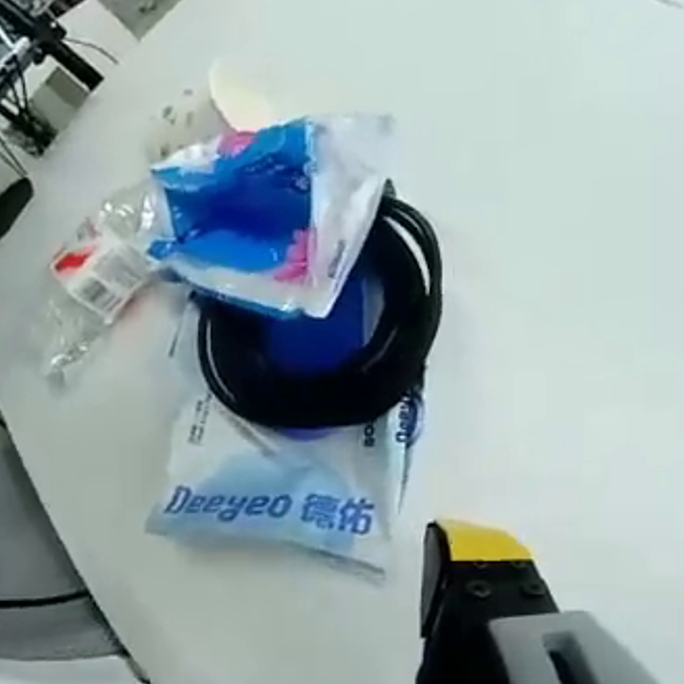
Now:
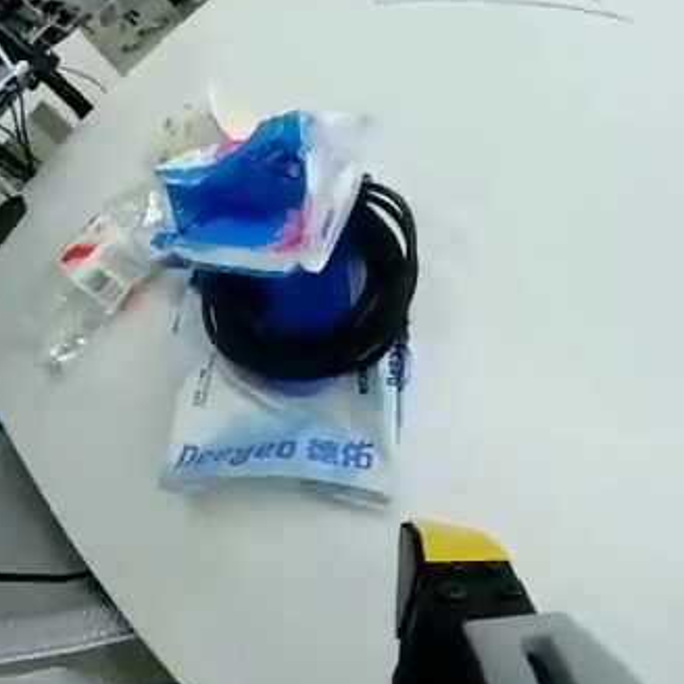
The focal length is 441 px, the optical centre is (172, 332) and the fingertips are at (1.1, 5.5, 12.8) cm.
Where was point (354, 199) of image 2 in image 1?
[371, 221]
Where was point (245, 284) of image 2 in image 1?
[243, 316]
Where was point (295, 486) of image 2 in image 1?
[287, 550]
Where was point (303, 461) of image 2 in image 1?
[296, 523]
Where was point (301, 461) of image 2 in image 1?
[293, 523]
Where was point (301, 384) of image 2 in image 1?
[302, 431]
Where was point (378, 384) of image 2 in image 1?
[386, 438]
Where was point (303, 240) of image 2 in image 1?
[307, 275]
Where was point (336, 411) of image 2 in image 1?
[339, 464]
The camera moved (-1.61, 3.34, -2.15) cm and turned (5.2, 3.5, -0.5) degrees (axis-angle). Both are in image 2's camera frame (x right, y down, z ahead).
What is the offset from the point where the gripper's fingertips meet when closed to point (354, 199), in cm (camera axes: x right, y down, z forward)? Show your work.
Same point in image 1: (371, 221)
Lens distortion: too large to triangulate
Estimated depth ≈ 18.1 cm
Right of the camera ≈ 8.2 cm
Down from the camera ≈ -6.0 cm
Offset = (right, down, depth) - fingertips = (8.2, -6.0, 18.1) - (1.1, 5.5, 12.8) = (7.1, -11.5, 5.3) cm
Is that point where the fingertips would close? no
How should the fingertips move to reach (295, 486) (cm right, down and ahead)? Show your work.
Same point in image 1: (287, 550)
Lens distortion: too large to triangulate
Estimated depth ≈ 18.2 cm
Right of the camera ≈ 5.4 cm
Down from the camera ≈ 6.9 cm
Offset = (right, down, depth) - fingertips = (5.4, 6.9, 18.2) - (1.1, 5.5, 12.8) = (4.3, 1.4, 5.4) cm
Is that point where the fingertips would close? no
